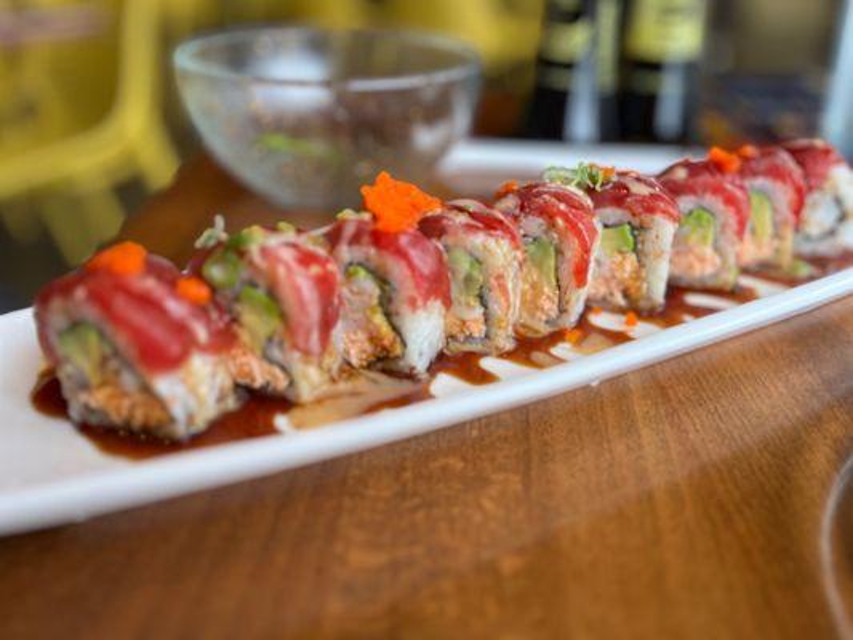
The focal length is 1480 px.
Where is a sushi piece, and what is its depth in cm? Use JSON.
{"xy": [391, 280], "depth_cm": 40.1}
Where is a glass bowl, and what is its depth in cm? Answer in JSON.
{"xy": [325, 108], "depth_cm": 54.7}
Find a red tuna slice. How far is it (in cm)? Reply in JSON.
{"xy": [402, 252], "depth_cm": 39.8}
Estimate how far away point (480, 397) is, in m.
0.377
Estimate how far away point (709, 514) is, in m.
0.361
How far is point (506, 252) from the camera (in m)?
0.418
